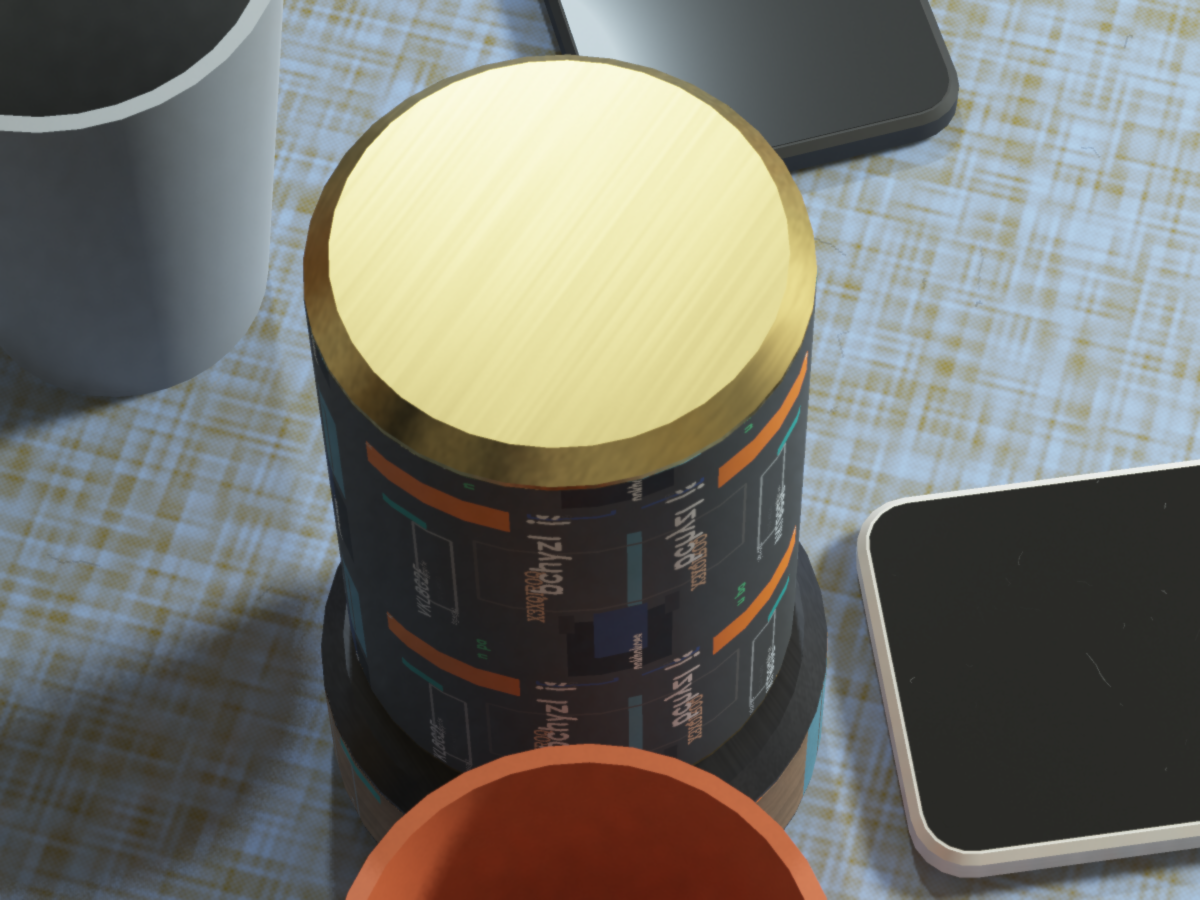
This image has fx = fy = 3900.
Prompt: Any idea how far the surface at x=418, y=894 is from the can at x=564, y=408?
[A] 4.1 centimeters [B] 8.3 centimeters
Response: [B]

Prompt: Any idea how far the surface at x=737, y=174 is from the surface at x=28, y=214?
[A] 14.3 centimeters [B] 23.6 centimeters
Response: [A]

Prompt: Any idea how far the surface at x=811, y=681 is from the surface at x=36, y=559?
[A] 6.8 centimeters [B] 3.1 centimeters [C] 1.5 centimeters [D] 14.6 centimeters
Response: [D]

Prompt: Any idea how far the surface at x=366, y=70 is from the surface at x=566, y=417?
[A] 22.3 centimeters [B] 12.5 centimeters
Response: [A]

